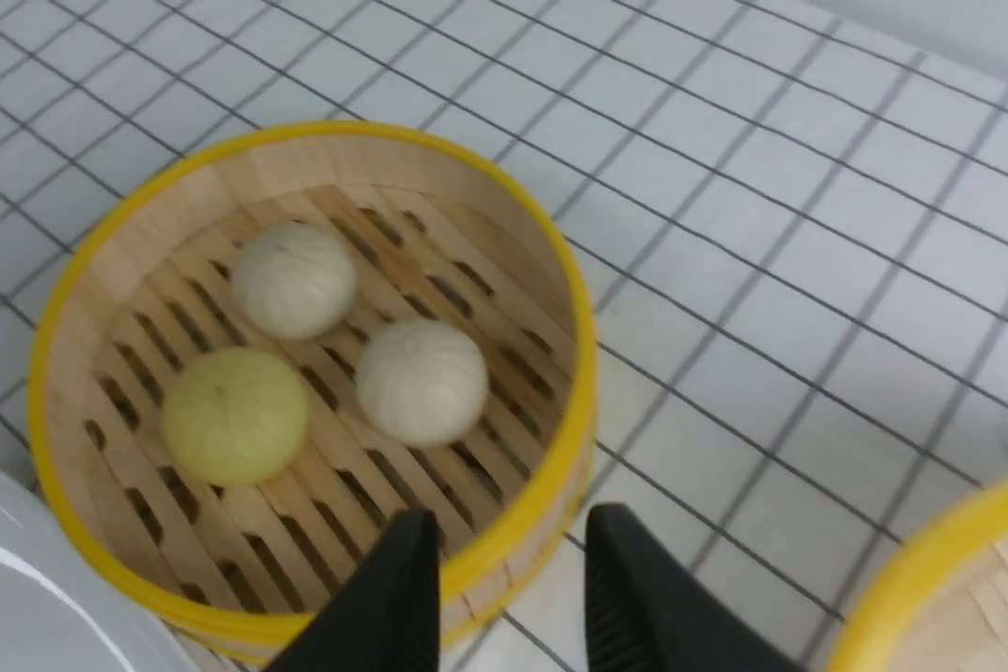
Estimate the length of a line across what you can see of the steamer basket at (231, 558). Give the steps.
True size ≈ 21.5 cm
Edge pixels: (30, 419), (592, 359)
Apparent size = sqrt((592 - 30)^2 + (419 - 359)^2) = 565 px
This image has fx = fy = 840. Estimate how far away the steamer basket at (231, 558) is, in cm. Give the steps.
Distance = focal length * true size / apparent size = 840 * 21.5 / 565 = 32.0 cm
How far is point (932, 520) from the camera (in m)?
0.34
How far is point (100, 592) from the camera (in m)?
0.34
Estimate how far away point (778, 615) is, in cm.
32.8
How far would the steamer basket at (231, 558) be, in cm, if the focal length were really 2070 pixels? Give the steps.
Distance = focal length * true size / apparent size = 2070 * 21.5 / 565 = 78.8 cm
